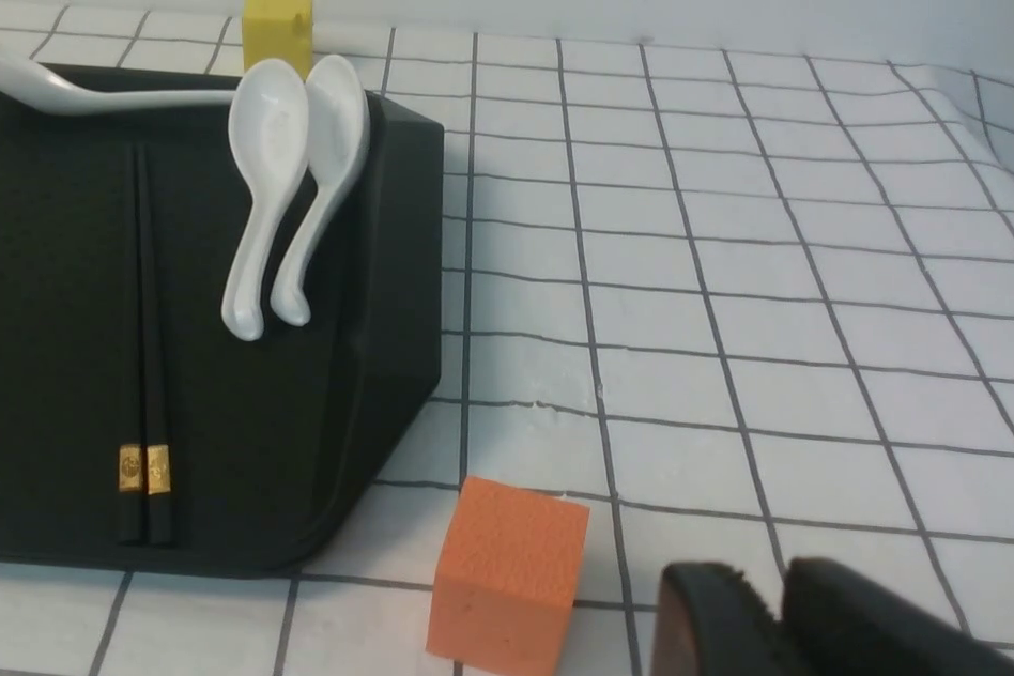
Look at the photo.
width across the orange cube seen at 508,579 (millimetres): 34
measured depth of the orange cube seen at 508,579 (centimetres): 23.6
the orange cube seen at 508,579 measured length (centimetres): 4.9
